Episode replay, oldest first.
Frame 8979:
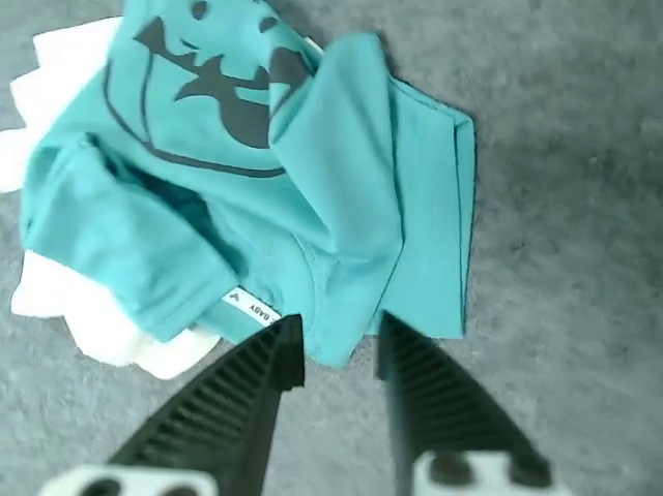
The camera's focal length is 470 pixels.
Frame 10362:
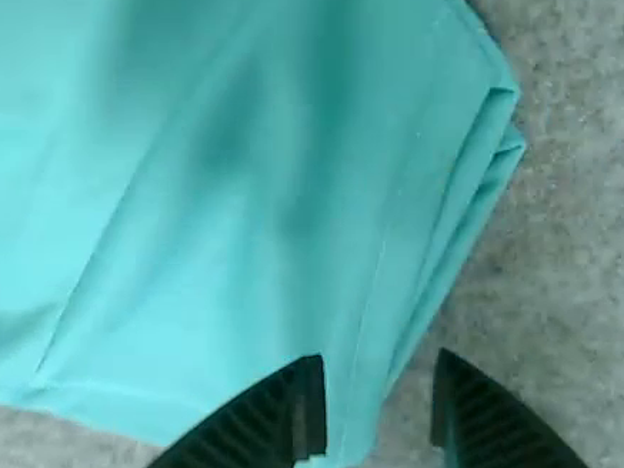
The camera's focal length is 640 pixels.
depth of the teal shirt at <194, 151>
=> 15.5 centimeters.
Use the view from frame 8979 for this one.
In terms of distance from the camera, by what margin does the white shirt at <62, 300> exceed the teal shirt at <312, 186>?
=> 4.6 centimeters.
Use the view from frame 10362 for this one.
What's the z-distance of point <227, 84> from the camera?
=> 14.9 centimeters.
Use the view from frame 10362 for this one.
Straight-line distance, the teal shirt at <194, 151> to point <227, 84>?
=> 1.8 centimeters.
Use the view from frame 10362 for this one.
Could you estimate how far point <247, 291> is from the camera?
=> 17.0 centimeters.
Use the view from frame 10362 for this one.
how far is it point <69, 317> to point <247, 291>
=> 4.7 centimeters.
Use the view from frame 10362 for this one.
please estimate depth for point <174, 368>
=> 18.0 centimeters.
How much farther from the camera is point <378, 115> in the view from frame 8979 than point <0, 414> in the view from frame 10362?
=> 3.6 centimeters.
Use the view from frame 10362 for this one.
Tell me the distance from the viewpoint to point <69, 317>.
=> 17.3 centimeters.
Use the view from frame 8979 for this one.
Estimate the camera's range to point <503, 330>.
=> 22.7 centimeters.
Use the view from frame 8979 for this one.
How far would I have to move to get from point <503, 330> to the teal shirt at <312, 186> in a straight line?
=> 11.5 centimeters.
